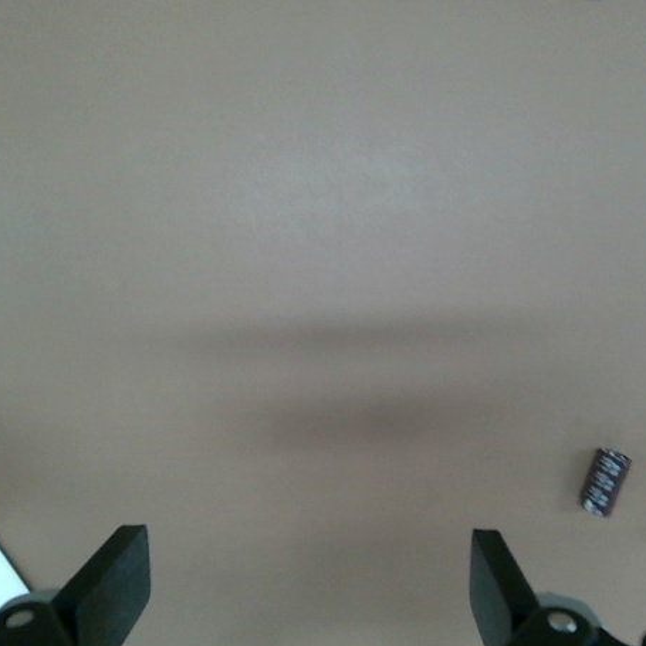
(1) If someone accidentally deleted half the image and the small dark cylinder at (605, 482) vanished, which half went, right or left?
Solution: Right
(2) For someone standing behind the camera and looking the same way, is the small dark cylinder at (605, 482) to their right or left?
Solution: Right
